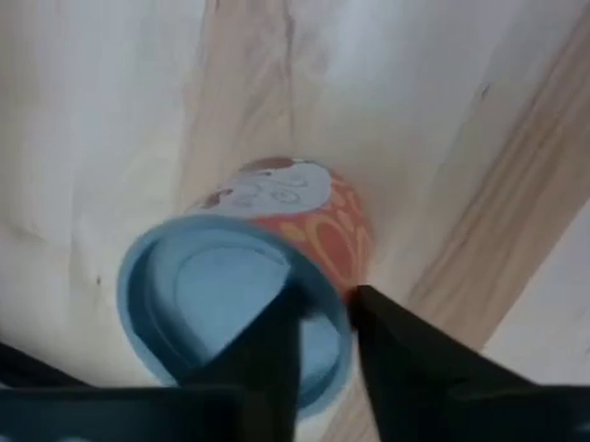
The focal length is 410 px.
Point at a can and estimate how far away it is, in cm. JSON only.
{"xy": [278, 224], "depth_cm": 9.5}
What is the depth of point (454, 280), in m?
0.15
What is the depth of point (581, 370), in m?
0.15
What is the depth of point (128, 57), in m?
0.15
